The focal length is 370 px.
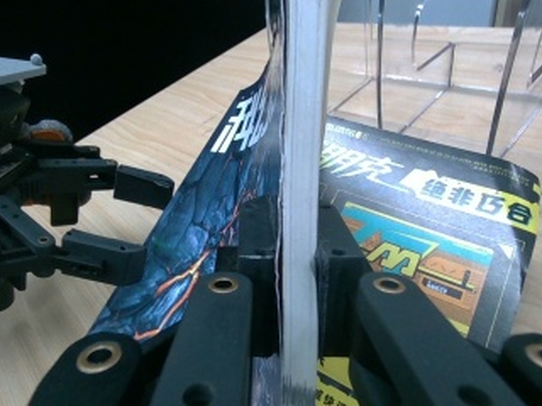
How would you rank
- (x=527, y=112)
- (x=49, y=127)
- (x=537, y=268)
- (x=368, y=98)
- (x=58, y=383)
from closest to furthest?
(x=58, y=383) < (x=537, y=268) < (x=49, y=127) < (x=527, y=112) < (x=368, y=98)

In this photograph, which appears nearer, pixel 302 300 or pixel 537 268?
pixel 302 300

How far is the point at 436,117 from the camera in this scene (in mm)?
330

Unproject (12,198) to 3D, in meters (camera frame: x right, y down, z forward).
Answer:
(-0.146, -0.002, 0.200)

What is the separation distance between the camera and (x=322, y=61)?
6.8cm

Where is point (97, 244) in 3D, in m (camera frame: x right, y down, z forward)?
(-0.081, 0.019, 0.168)

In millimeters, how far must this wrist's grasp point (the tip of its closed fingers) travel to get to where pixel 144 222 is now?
237

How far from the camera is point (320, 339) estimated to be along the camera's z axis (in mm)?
78

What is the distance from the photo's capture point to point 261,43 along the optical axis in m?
0.588

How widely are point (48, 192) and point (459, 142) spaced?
0.299 m

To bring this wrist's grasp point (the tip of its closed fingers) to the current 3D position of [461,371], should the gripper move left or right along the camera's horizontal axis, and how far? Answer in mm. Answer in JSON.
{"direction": "right", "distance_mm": 23}

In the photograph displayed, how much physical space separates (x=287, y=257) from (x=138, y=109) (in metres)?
0.500

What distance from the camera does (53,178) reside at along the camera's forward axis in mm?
217

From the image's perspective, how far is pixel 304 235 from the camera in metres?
0.075

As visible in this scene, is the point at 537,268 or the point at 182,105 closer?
the point at 537,268

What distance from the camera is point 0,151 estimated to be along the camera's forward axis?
20.5 cm

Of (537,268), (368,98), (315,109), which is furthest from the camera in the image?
(368,98)

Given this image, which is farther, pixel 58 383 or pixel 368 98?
pixel 368 98

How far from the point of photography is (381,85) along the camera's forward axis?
394 mm

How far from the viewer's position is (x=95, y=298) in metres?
0.264

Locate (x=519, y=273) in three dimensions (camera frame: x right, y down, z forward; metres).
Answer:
(0.110, 0.031, 0.167)

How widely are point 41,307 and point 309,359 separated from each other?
0.273 meters

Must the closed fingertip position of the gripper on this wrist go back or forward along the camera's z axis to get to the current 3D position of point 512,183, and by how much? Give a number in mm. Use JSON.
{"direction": "forward", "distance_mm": 76}

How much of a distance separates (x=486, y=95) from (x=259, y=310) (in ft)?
1.128

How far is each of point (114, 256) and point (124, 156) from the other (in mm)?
282

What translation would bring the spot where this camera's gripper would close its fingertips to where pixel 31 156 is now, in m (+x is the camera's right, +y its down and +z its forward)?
(-0.150, -0.035, 0.105)

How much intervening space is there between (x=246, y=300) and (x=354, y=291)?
2.4cm
